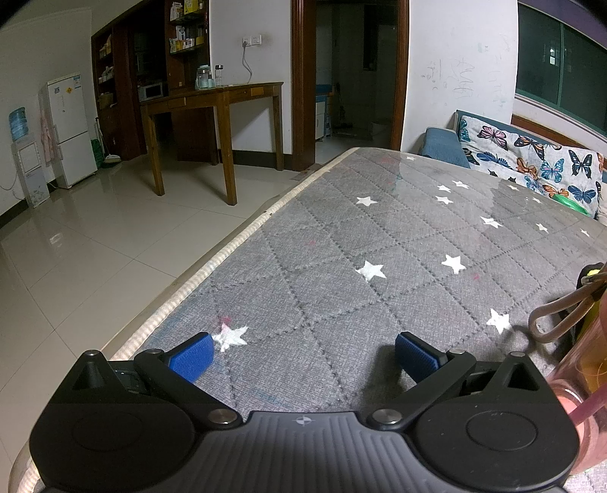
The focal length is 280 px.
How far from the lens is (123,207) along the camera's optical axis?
5.840 feet

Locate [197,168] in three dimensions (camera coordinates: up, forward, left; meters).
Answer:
(0.957, 2.331, 0.988)

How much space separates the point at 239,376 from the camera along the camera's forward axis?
138mm

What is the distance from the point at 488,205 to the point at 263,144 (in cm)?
217.9

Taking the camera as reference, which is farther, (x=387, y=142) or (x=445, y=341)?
(x=387, y=142)

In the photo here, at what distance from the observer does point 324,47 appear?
288.8 centimetres

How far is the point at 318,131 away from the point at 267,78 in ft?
3.63

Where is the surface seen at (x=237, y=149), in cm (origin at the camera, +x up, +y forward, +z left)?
(108.5, 227.8, 60.1)

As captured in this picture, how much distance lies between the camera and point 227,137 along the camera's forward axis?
1.49m

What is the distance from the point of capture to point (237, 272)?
0.667ft

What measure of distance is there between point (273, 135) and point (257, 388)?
228.4 centimetres

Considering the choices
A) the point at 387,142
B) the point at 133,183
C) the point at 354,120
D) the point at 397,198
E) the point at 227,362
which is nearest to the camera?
the point at 227,362

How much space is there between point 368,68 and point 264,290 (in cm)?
435.5

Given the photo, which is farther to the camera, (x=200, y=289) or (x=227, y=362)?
(x=200, y=289)

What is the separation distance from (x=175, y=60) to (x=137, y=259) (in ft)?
7.20

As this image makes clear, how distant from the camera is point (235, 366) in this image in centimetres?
14.3

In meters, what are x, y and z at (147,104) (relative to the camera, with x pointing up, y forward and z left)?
(1.179, 1.499, 1.107)

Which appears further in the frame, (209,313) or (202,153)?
(202,153)

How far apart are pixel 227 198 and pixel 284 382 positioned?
1.74 metres

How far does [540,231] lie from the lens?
26.8cm

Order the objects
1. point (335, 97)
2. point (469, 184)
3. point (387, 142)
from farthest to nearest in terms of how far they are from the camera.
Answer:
point (335, 97), point (387, 142), point (469, 184)

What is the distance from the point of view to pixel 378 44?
266.9cm

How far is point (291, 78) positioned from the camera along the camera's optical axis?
1780 mm
